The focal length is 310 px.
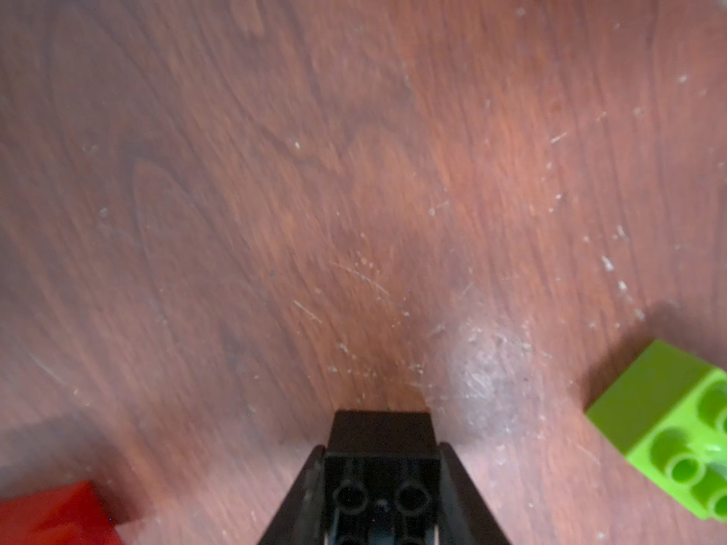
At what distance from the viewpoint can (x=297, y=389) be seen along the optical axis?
0.103 meters

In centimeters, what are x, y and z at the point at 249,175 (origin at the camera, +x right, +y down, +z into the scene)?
(-3.3, -2.6, 9.3)

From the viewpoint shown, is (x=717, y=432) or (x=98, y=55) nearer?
(x=717, y=432)

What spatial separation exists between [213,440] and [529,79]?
145 millimetres

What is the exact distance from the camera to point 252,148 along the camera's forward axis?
91 millimetres

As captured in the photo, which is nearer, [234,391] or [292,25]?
[292,25]

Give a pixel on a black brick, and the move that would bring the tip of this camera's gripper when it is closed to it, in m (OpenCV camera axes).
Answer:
(382, 432), offset (-0.001, -0.008, -0.004)

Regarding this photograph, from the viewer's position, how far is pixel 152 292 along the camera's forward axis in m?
0.102

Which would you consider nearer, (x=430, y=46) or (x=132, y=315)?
(x=430, y=46)

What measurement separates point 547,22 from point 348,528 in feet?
0.445

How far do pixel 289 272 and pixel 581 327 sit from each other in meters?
0.092

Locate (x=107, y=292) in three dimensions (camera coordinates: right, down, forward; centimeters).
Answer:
(-8.1, 0.6, 10.3)

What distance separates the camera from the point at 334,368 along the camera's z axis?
10.1 cm

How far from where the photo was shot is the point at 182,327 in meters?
0.103

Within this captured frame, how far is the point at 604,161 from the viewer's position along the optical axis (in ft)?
0.270

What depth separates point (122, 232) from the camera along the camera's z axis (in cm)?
9.9

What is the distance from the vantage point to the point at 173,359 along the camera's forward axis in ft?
0.346

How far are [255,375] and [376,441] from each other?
45mm
